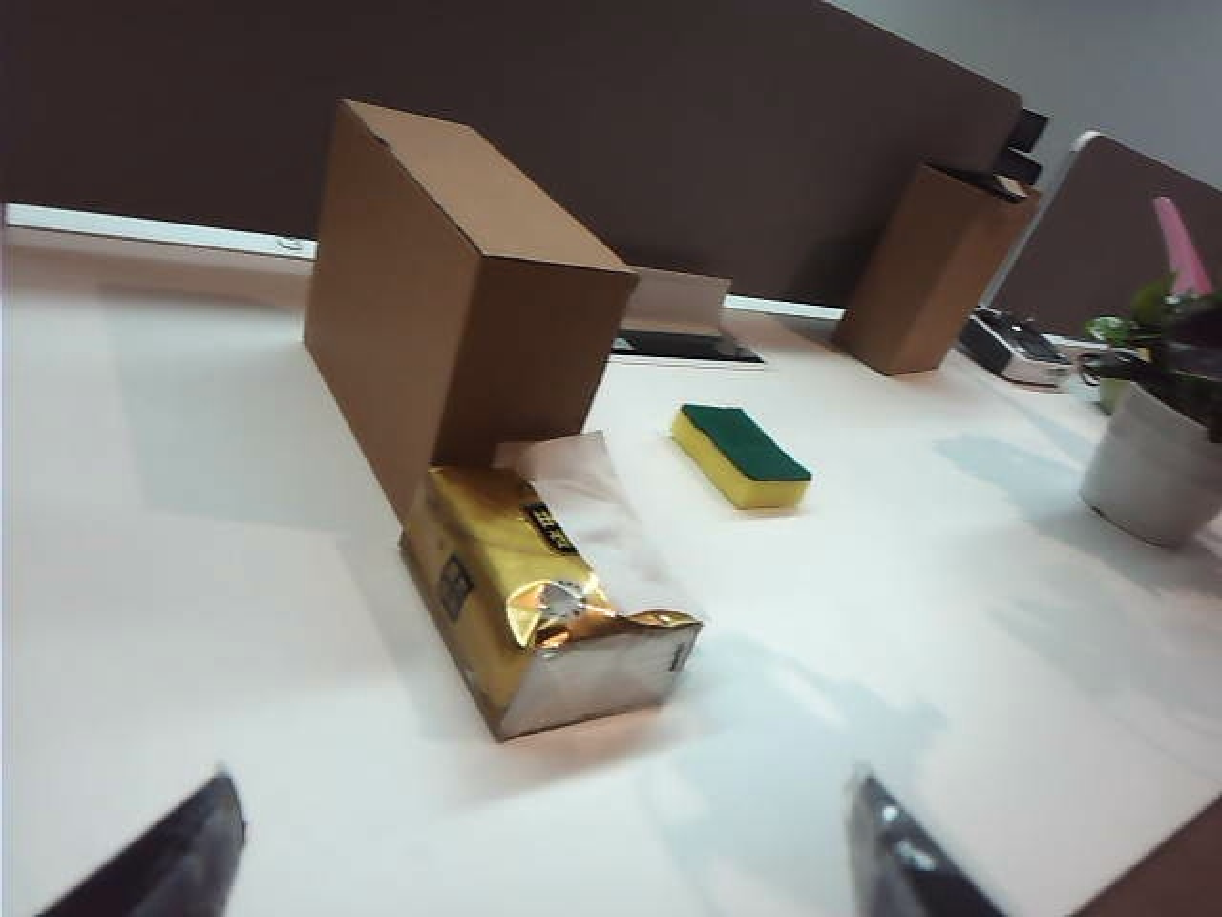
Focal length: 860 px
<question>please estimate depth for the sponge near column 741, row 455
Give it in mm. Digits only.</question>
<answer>668</answer>
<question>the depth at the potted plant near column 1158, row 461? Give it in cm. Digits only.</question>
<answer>86.9</answer>
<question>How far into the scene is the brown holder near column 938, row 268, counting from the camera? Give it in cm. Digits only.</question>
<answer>103.0</answer>
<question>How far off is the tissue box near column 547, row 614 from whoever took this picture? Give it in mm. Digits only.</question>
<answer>380</answer>
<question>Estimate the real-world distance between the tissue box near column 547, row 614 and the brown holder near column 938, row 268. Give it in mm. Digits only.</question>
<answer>820</answer>
